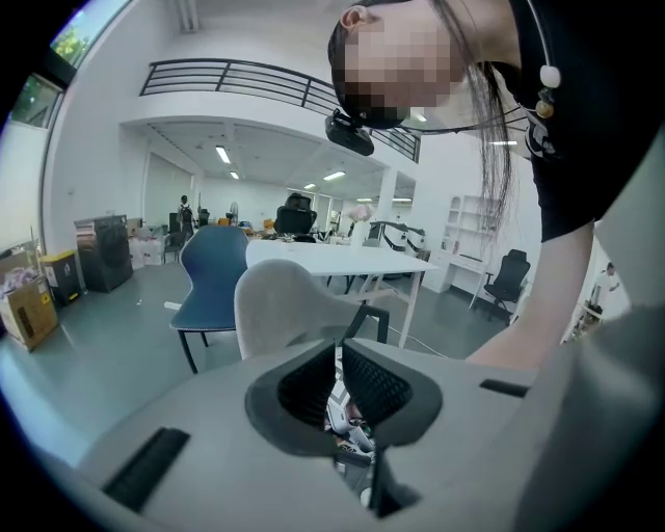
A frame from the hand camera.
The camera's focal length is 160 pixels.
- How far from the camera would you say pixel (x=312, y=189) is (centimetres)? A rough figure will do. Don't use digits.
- Five hundred twenty-eight centimetres.
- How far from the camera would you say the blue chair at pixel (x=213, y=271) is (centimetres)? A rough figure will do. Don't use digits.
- Eighty-three centimetres.
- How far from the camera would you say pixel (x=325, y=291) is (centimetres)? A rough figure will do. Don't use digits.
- Fifty-four centimetres.
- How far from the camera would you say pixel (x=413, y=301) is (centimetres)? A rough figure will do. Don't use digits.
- One hundred nine centimetres.
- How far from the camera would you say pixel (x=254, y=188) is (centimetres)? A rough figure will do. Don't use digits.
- Five hundred twelve centimetres.
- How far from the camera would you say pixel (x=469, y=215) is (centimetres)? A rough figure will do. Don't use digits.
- Two hundred twenty-eight centimetres.
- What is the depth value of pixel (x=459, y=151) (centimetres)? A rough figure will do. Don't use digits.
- Two hundred twenty-seven centimetres.
